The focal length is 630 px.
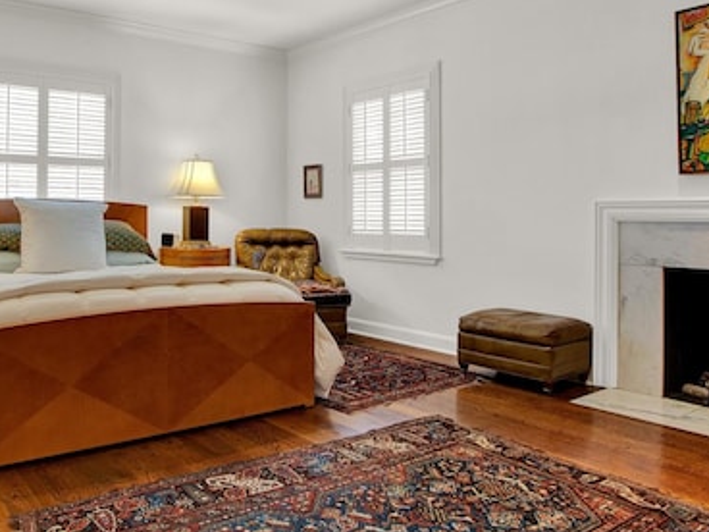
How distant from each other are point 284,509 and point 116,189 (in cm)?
354

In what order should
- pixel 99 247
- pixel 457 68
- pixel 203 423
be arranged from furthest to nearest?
1. pixel 457 68
2. pixel 99 247
3. pixel 203 423

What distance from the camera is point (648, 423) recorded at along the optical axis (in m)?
3.41

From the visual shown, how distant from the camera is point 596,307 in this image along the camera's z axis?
4059 millimetres

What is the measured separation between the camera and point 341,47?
18.1 feet

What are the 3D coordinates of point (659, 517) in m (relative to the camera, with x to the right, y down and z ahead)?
(0.99, 0.82, 2.35)

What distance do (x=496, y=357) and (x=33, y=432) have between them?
2.65 metres

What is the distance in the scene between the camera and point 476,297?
15.4 ft

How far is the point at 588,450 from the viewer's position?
3.00 m

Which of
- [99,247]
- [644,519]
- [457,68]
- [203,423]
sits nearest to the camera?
[644,519]

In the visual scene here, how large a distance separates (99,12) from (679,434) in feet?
15.4

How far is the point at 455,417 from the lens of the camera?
337cm

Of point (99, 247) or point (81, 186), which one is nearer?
point (99, 247)

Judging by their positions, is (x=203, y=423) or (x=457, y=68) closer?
(x=203, y=423)

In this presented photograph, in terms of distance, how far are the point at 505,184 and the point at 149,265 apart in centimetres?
249

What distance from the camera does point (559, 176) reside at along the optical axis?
13.8ft

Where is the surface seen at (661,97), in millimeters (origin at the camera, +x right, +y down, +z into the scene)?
(1662, -940, 3725)

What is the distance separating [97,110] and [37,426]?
124 inches

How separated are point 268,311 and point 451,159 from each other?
220cm

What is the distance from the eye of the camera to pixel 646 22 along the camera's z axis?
375 centimetres

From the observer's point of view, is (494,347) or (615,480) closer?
(615,480)

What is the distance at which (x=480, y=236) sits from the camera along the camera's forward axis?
464 centimetres

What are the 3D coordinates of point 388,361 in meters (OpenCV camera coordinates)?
(0.21, 0.64, 4.48)
